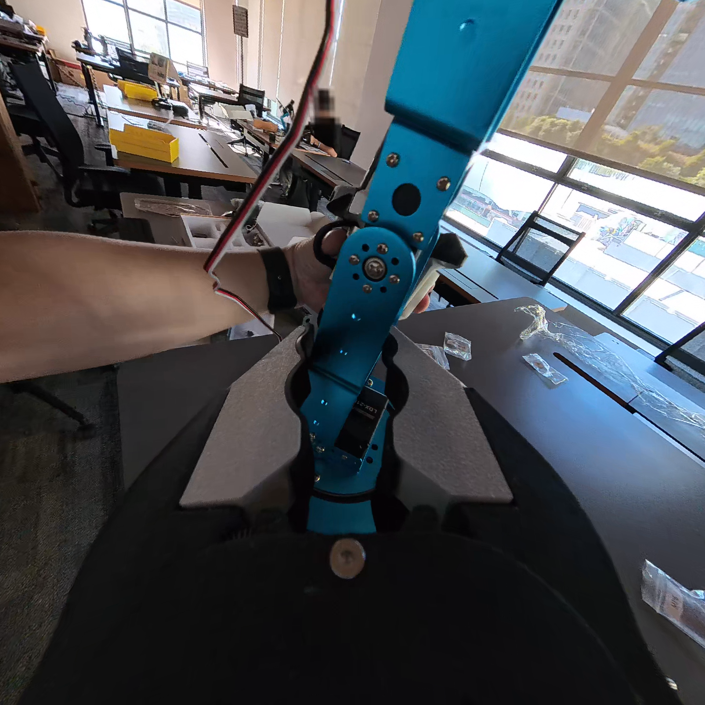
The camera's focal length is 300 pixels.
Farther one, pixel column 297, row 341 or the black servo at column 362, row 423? black servo at column 362, row 423
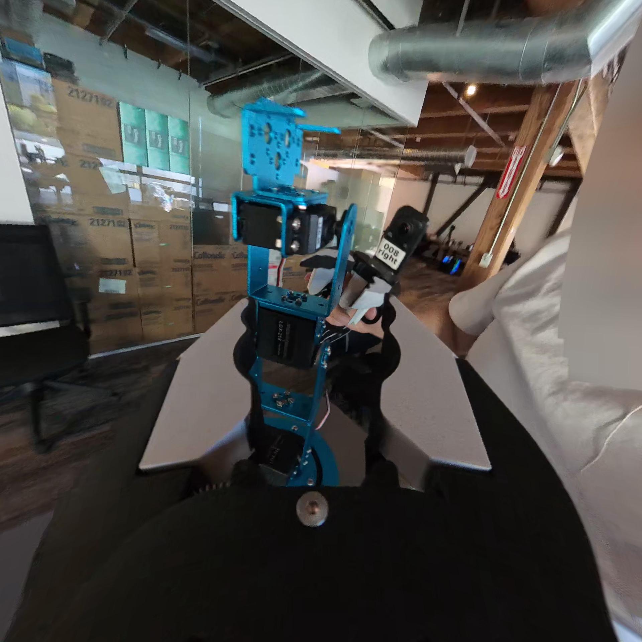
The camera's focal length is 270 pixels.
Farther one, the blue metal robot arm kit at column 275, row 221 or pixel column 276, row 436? pixel column 276, row 436
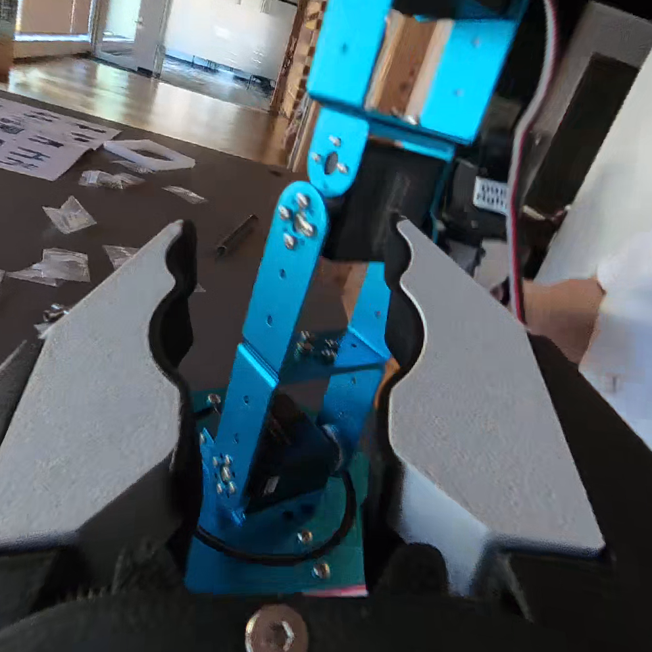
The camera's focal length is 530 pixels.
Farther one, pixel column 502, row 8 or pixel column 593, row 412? pixel column 502, row 8
